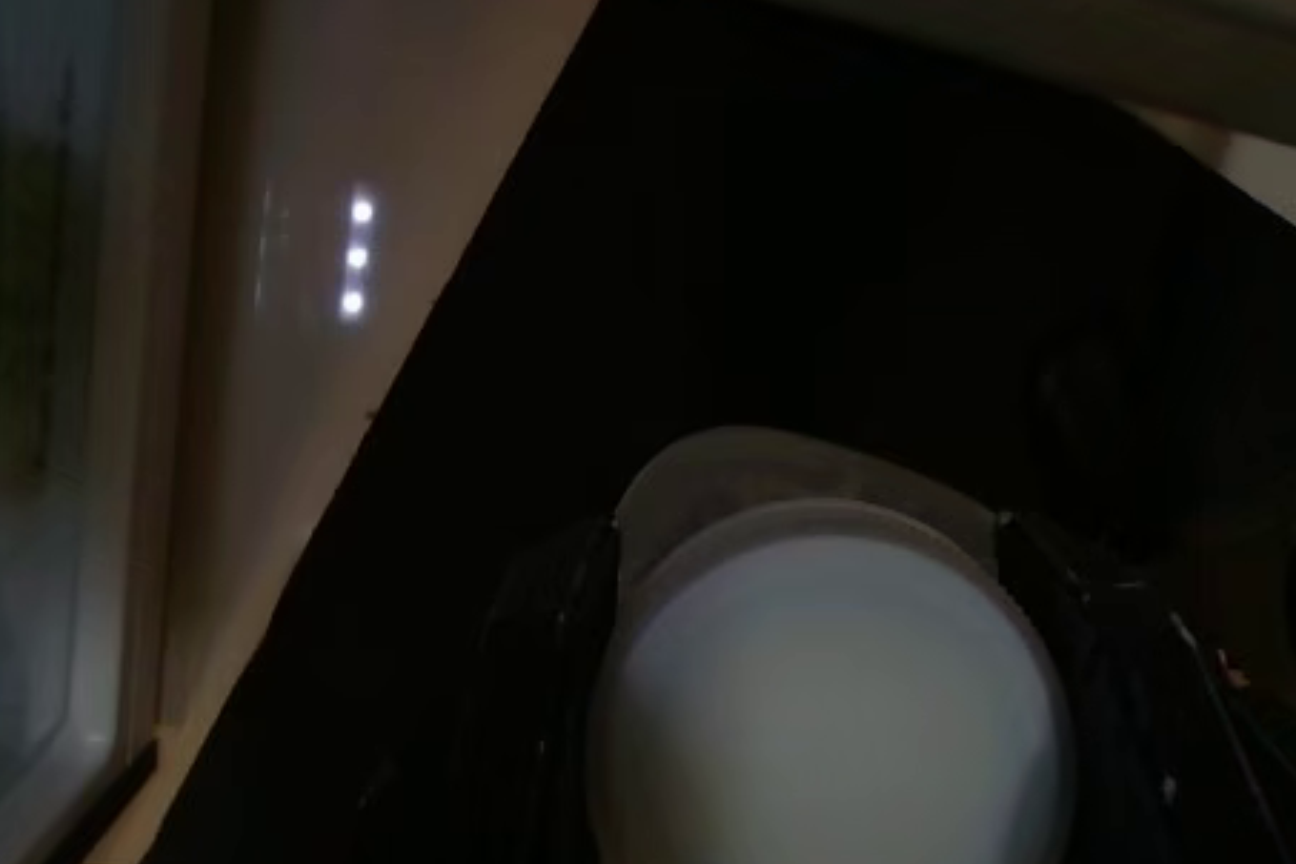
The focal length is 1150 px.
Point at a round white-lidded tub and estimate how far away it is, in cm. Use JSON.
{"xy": [833, 762], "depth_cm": 8.4}
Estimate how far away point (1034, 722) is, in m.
0.084
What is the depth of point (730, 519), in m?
0.092
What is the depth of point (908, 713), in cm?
8.4
